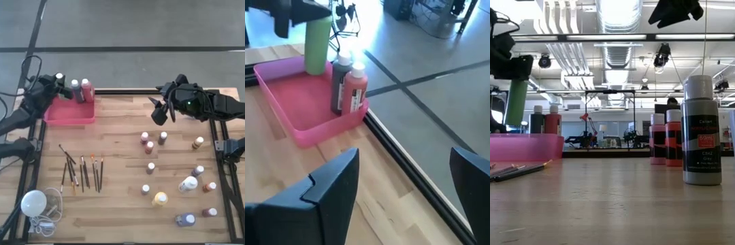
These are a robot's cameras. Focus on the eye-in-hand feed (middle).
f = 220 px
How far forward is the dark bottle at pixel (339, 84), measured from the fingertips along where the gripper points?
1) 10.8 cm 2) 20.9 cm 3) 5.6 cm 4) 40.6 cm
4
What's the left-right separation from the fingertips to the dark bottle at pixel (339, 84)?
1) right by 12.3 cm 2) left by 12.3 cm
2
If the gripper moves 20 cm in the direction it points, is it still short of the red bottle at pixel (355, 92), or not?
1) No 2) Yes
2
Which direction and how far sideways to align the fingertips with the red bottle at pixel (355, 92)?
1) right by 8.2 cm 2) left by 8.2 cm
2
